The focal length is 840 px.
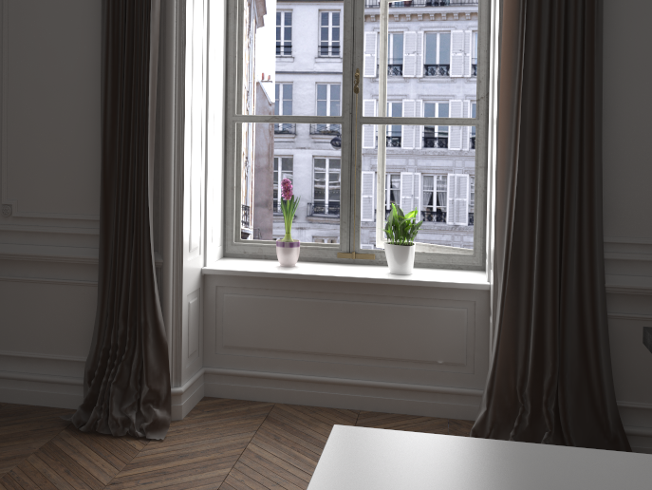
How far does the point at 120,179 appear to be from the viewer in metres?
4.04

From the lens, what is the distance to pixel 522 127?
3.71 metres

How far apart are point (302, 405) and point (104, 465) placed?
3.87 feet

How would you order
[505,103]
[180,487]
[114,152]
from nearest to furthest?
[180,487], [505,103], [114,152]

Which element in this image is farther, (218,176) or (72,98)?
(218,176)

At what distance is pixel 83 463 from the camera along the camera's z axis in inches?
144

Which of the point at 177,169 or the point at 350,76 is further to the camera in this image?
the point at 350,76

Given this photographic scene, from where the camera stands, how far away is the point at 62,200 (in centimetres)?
420

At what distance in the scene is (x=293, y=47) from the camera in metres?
7.37

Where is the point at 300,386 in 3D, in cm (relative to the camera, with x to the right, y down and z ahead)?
(-14, 72, 448)

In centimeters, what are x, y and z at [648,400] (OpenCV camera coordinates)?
(140, 67, 388)

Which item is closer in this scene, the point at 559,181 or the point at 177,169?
the point at 559,181

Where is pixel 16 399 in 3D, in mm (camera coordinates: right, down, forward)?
(-1591, 790, 4346)

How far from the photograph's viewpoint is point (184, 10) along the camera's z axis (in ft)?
13.0

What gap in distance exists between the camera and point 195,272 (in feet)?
14.3

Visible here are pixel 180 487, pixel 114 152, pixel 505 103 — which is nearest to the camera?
pixel 180 487

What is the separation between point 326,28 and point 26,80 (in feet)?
12.2

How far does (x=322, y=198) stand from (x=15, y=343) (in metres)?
3.70

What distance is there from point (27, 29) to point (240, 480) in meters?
2.42

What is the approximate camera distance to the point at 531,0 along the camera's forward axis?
3.61 meters

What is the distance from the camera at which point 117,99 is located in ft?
13.1

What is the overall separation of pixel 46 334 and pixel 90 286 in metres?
0.35

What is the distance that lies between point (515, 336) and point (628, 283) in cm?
54
